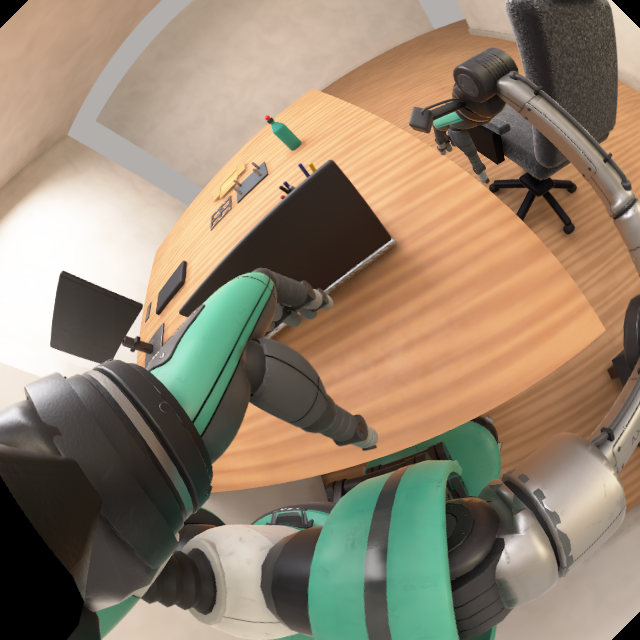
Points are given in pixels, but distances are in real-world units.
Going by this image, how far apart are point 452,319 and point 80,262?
2.653m

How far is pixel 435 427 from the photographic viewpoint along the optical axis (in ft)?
1.313

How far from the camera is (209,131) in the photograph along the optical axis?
3.309 meters

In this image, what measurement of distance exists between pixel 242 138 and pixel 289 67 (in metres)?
1.500

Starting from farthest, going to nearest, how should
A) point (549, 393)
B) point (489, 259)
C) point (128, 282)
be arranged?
point (128, 282)
point (549, 393)
point (489, 259)

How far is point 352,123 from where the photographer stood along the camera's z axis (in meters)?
0.867

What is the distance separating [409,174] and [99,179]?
346.5 centimetres

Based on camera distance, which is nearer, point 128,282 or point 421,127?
point 421,127

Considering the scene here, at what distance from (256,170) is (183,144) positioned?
12.355 ft

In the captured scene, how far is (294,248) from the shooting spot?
19.42 inches

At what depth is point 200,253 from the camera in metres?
1.280

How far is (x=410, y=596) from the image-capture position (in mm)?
61

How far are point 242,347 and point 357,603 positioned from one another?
0.439 ft

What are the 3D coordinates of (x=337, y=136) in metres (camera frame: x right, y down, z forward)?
(0.072, -0.756, 0.890)

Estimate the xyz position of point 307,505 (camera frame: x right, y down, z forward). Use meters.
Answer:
(-0.017, 0.248, 0.288)

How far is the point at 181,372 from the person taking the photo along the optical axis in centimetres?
7.4

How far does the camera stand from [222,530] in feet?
0.656

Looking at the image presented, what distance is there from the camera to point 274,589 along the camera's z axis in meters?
0.121

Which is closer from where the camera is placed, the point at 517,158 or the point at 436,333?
the point at 436,333

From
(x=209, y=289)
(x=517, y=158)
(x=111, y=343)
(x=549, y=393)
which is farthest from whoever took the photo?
(x=111, y=343)

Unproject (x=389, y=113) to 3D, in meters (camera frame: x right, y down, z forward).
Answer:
(0.678, -2.016, 1.926)

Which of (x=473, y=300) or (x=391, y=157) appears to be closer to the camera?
(x=473, y=300)

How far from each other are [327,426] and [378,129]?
1000mm
